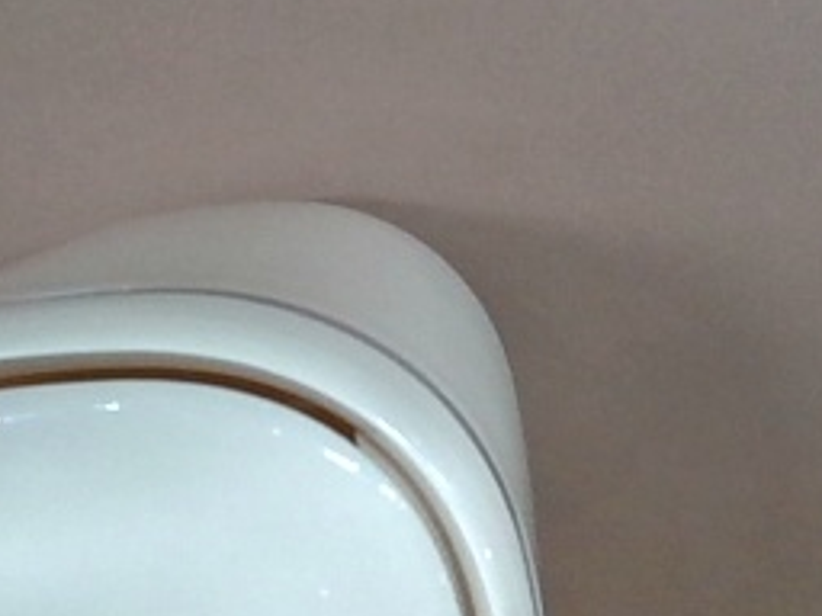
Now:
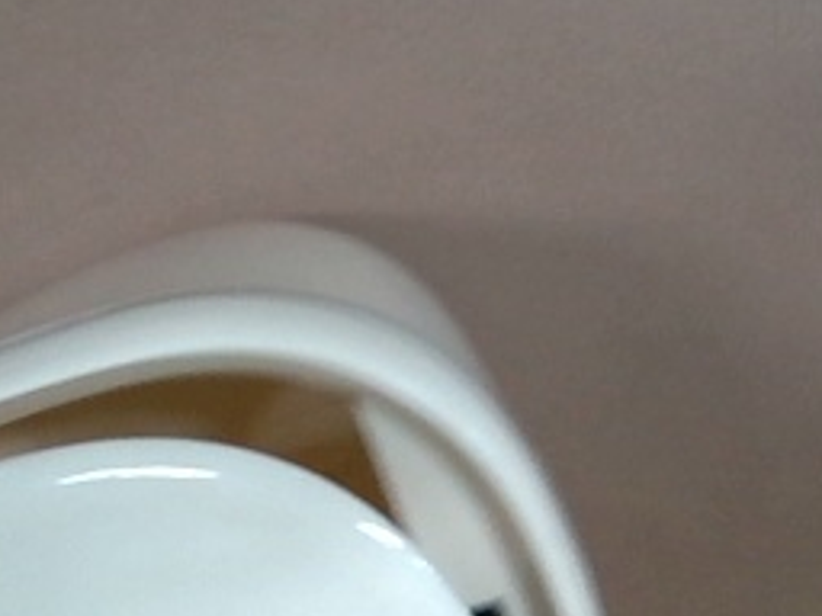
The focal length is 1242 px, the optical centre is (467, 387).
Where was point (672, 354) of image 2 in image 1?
[715, 391]
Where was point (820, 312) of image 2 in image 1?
out of view
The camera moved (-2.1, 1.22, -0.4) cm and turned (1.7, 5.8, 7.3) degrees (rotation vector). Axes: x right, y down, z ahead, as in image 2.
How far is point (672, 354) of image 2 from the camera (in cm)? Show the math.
Match in image 1: (715, 391)
Lens distortion: small
Corrected for the turn = (715, 391) rotated by (-1.7, -5.8, -7.3) degrees = (588, 404)
Shift in x = 588 - 672 = -84 px
Pixels from centre = 588 - 467 = 121 px
Depth = (focal length · move right - pixels from centre · move ahead) / shift = (1242 · (-2.1) - 121 · (-0.4)) / (-84) = (-2608.2 - (-48.4)) / (-84) = -2559.8 / (-84) = 30.5 cm
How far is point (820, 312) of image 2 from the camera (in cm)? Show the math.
Match in image 1: out of view, so can't triangulate
Depth by eye ≈ 30.4 cm
